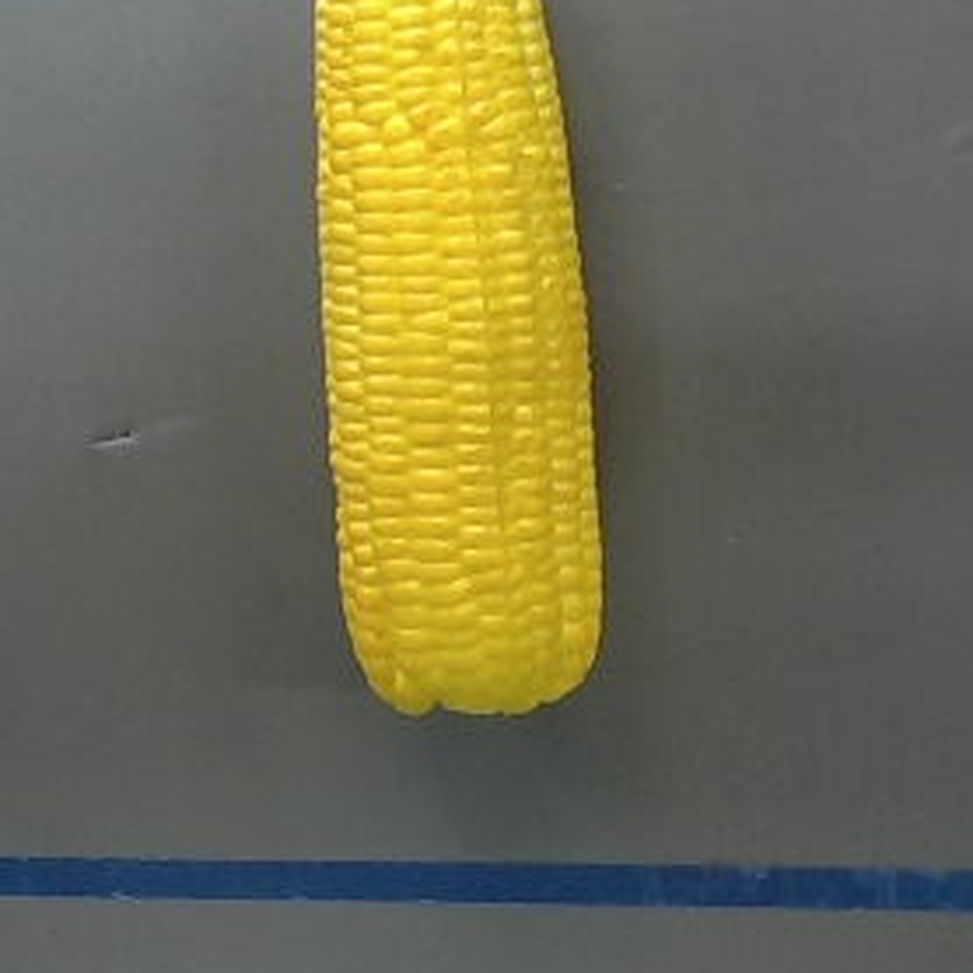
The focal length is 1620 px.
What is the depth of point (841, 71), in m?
0.32
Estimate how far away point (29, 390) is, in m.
0.35
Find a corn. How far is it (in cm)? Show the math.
Location: (456, 306)
Edges: (321, 226), (576, 211)
Apparent size = √((576 - 321)² + (226 - 211)²) = 255 px
Actual size ≈ 4.7 cm
Depth = focal length × actual size / apparent size = 1620 × 4.7 / 255 = 29.9 cm
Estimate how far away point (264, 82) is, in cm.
32.9
